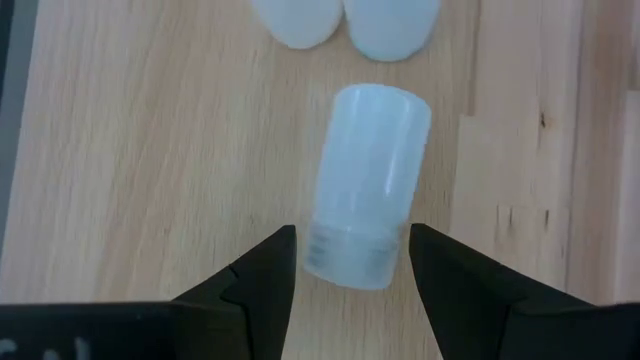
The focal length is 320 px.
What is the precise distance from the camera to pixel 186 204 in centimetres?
13.2

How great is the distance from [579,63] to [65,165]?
0.343 meters

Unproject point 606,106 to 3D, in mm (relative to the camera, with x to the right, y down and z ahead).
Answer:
(218, -59, 246)

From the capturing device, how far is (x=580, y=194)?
0.246 metres

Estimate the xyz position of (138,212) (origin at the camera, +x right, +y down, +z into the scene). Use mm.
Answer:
(-77, 12, 134)

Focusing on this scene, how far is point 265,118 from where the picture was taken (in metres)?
0.130

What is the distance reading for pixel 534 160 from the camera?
0.251m

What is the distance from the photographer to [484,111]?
0.258 metres

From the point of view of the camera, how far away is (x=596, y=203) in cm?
24.4

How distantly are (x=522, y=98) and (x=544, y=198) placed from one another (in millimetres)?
80

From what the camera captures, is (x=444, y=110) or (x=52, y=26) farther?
(x=52, y=26)

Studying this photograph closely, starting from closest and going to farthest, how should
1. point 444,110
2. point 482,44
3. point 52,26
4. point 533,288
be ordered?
point 533,288 → point 444,110 → point 52,26 → point 482,44

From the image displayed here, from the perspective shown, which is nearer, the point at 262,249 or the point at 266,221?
the point at 262,249

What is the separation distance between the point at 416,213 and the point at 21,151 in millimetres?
173

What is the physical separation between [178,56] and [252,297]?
0.377ft

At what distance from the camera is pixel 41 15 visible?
0.145 metres

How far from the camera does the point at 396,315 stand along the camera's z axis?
12.0cm
